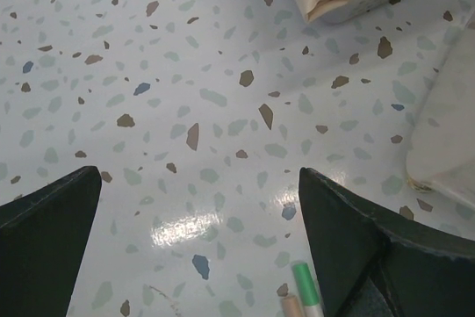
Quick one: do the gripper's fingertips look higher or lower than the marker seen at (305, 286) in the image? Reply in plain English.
In the image, the gripper's fingertips appear higher than the marker seen at (305, 286).
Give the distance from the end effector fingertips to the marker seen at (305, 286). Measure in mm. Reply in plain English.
Straight-line range from the fingertips to the marker seen at (305, 286): 181 millimetres.
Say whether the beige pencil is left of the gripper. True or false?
False
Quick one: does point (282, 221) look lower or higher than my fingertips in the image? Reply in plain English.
In the image, point (282, 221) appears lower than the fingertips.
